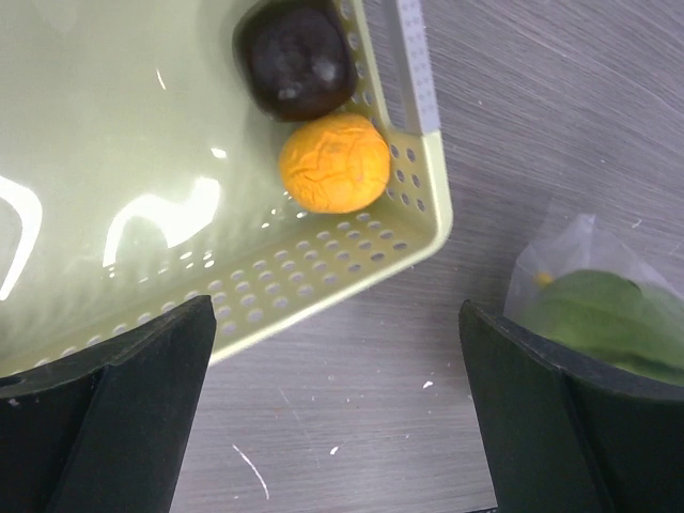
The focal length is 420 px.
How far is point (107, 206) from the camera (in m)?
0.23
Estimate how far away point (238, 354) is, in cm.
30.8
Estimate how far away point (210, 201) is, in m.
0.26
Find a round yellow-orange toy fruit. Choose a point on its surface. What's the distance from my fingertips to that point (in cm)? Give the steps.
Where the fingertips would meet: at (336, 306), depth ≈ 14.9 cm
Round yellow-orange toy fruit: at (336, 159), depth ≈ 21.8 cm
Forward = object depth - fingertip depth = 21.8 - 14.9 = 6.9 cm
Right of the fingertips ≈ -0.1 cm
Down from the fingertips ≈ -6.8 cm
Total distance = √(forward² + right² + down²) = √(6.9² + (-0.1)² + (-6.8)²) = 9.7 cm
